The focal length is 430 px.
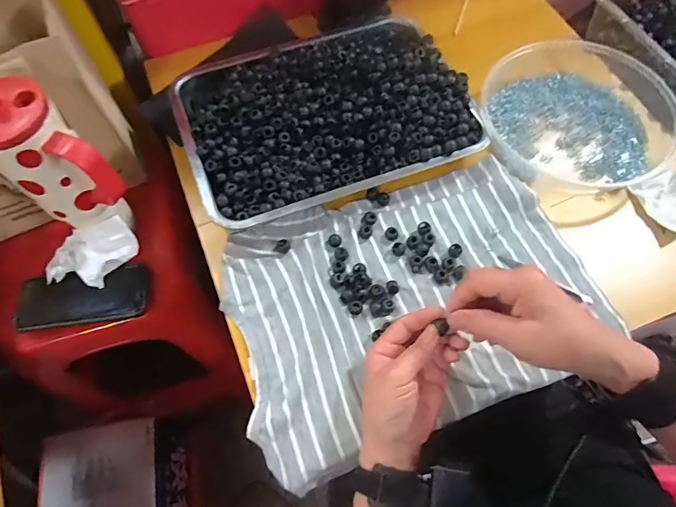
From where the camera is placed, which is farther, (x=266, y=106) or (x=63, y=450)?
(x=63, y=450)

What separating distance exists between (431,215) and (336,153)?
13.7 cm

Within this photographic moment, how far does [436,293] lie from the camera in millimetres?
460

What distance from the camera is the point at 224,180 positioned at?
50.0 centimetres

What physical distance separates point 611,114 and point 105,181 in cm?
60.8

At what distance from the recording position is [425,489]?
0.358 metres

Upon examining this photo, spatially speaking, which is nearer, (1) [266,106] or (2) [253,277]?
(2) [253,277]

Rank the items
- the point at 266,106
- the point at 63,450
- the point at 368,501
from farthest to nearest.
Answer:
the point at 63,450, the point at 266,106, the point at 368,501

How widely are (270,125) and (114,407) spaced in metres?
0.539

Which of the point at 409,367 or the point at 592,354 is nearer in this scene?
the point at 592,354

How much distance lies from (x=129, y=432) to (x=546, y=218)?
0.730 metres

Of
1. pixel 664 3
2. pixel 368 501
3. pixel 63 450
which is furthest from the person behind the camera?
pixel 63 450

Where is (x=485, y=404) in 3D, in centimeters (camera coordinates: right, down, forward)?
(14.6, 15.2, 41.6)

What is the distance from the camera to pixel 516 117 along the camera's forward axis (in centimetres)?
56.4

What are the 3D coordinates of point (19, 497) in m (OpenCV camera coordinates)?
(-0.539, 0.414, 0.680)

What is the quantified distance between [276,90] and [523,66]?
14.52 inches

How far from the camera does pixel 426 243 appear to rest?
482 mm

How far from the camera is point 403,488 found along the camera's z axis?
35.8cm

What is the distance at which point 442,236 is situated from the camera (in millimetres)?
496

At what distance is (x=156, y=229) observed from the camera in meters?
0.598

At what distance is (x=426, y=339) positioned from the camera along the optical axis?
14.95 inches

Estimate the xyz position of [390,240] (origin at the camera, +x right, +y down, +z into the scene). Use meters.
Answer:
(0.059, -0.013, 0.491)

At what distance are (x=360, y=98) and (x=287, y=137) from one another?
0.101 meters
